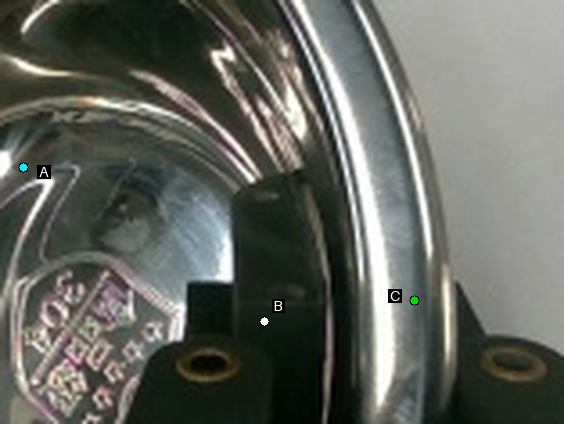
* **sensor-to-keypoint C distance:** 72 mm.
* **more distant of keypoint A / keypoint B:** Keypoint A.
